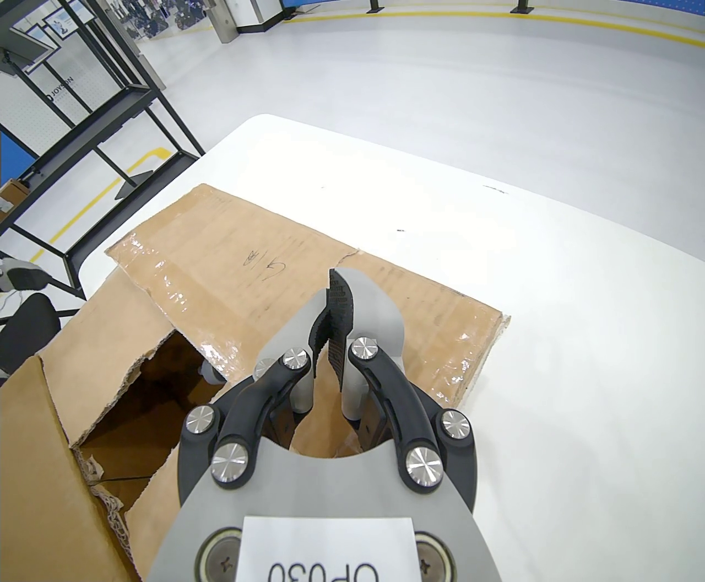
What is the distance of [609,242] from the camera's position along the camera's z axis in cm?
28.3

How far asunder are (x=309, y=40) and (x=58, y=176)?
2670 millimetres

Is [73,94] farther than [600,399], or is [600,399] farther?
[73,94]

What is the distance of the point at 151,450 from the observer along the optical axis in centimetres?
23.4

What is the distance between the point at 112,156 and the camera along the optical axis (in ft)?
8.06

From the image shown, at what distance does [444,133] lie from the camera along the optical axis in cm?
131.2

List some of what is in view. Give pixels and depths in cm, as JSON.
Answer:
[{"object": "cardboard box", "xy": [264, 258], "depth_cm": 20.5}]

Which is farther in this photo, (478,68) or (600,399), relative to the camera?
(478,68)

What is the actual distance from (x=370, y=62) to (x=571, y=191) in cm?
174.2

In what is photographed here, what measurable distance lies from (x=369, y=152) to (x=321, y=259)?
0.38 m

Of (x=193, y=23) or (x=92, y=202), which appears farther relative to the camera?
(x=193, y=23)

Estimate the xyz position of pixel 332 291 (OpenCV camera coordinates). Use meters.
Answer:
(0.000, 0.002, 0.117)

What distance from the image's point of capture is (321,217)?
437mm

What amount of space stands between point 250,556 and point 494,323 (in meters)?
0.14

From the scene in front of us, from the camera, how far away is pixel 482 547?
46 mm

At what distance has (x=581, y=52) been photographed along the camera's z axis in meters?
1.32

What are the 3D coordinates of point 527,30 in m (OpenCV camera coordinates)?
(1.363, -1.789, 1.556)

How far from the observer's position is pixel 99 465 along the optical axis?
0.18 m
